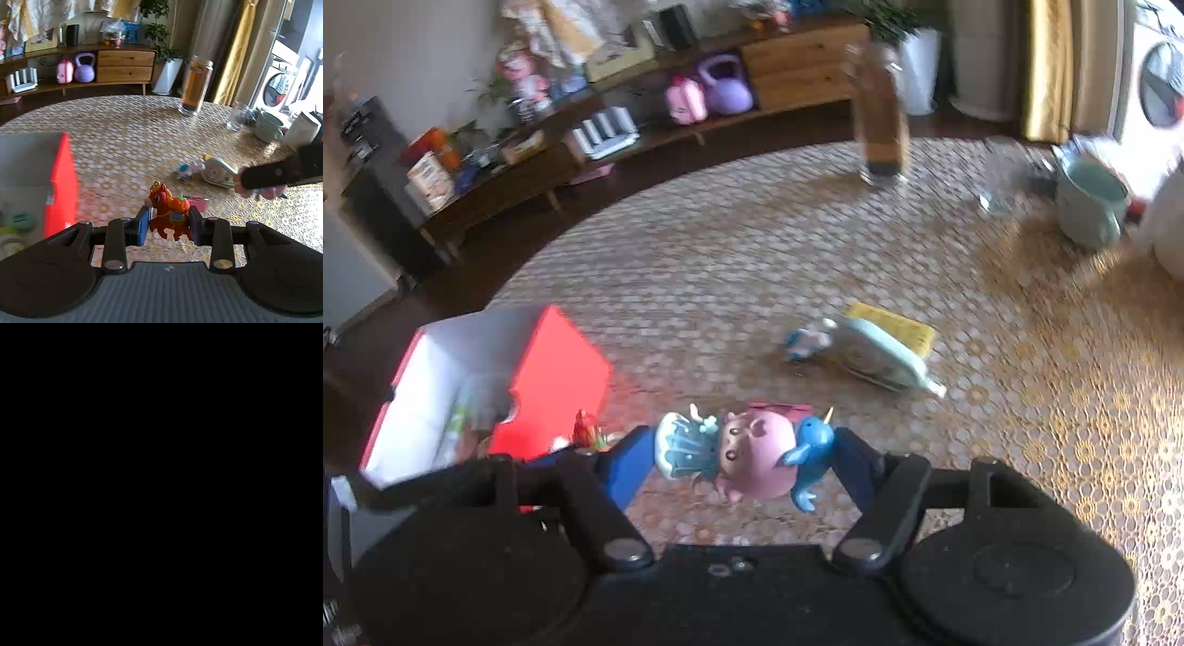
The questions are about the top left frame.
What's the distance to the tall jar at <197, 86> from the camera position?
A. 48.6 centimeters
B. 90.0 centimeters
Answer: A.
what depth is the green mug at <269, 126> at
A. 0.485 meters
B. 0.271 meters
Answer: A.
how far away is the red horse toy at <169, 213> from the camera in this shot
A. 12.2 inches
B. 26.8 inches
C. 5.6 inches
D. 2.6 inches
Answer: C.
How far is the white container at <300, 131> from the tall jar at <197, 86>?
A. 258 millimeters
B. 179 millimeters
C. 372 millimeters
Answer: C.
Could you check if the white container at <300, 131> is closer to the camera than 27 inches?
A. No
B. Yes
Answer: B.
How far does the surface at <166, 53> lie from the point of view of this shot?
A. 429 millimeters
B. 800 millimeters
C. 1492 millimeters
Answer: C.
